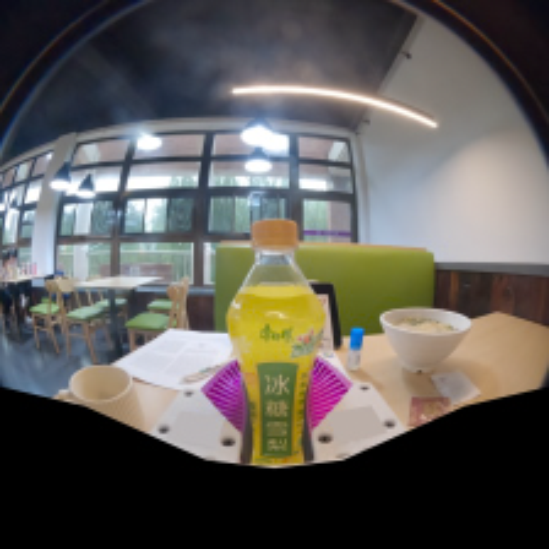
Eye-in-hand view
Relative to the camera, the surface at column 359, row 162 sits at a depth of 2.638 m.
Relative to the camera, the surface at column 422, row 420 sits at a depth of 0.153 m.
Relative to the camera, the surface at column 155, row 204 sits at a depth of 2.679 m.
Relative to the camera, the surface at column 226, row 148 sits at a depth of 2.721 m.
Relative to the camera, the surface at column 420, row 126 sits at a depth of 1.121 m.
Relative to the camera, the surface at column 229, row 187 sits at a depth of 2.778 m.
